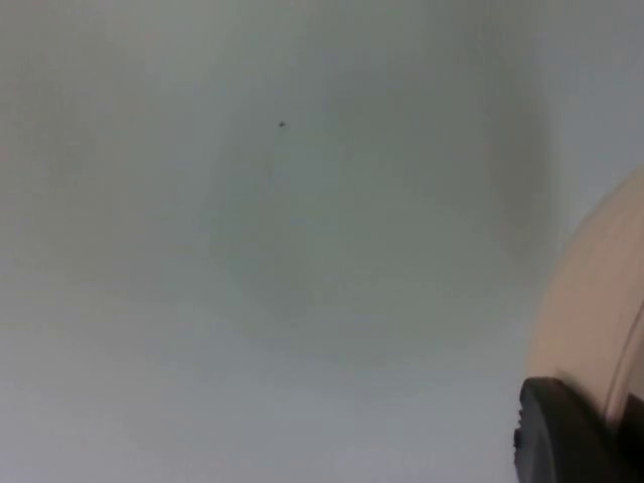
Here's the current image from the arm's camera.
**Question:** I need to know which of the surface at (595,440) and the surface at (522,174) is farther from the camera. Answer in a sentence.
**Answer:** It would be the surface at (522,174).

**Question:** How far does the surface at (253,71) sit from the surface at (522,174) (centimeters)? Tell me briefly.
**Answer:** ~12.5 centimetres

**Question:** distance from the surface at (279,129) to the surface at (444,320) (centimeters)? Tell me briefly.
**Answer:** Straight line: 10.9 centimetres.

